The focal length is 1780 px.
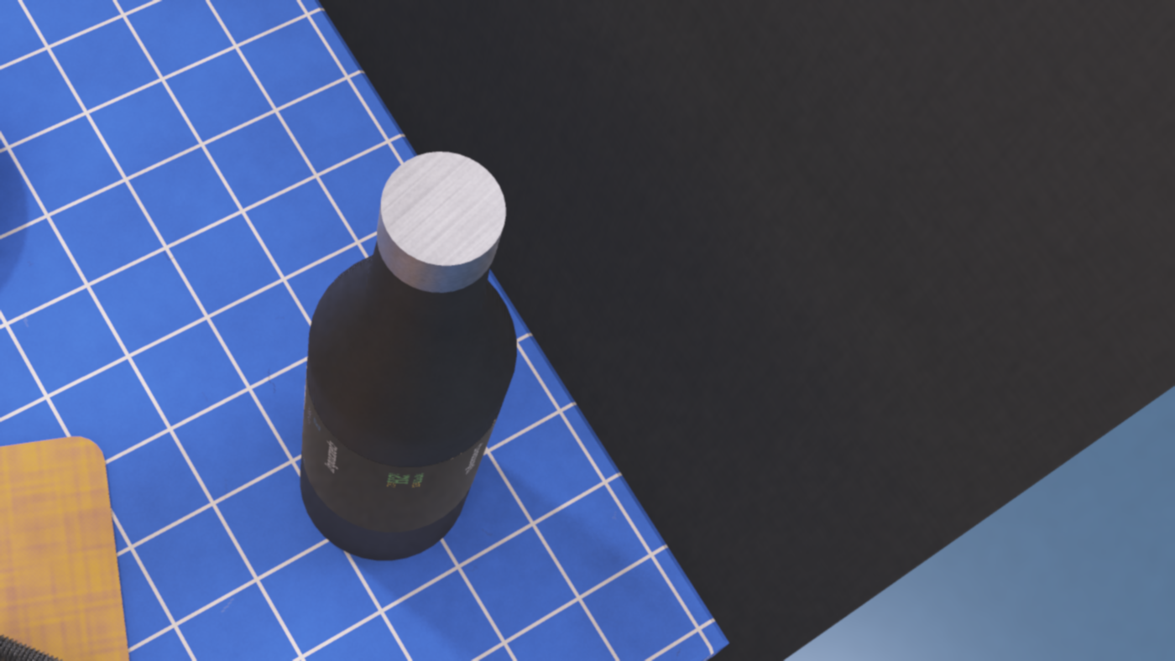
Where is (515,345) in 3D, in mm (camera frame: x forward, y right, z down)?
(516, -21, 4)

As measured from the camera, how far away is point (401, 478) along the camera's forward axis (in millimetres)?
533

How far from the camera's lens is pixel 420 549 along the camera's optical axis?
0.626m

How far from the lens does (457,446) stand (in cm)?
51.7

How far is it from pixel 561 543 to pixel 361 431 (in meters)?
0.157

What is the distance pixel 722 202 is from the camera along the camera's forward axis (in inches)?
31.33

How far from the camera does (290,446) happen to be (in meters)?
0.638

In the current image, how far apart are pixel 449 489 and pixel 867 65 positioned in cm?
21.9

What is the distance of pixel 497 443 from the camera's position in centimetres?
65.1

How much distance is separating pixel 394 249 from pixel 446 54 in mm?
609

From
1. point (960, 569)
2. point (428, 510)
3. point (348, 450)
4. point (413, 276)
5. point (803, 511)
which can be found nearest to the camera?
point (413, 276)

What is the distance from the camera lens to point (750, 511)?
0.940 m

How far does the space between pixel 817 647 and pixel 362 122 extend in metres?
0.883

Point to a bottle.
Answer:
(408, 365)

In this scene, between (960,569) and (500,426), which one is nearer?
(500,426)

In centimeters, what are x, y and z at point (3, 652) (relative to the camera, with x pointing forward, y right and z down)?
(58.2, -19.1, 10.5)

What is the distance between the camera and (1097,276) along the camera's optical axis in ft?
1.904
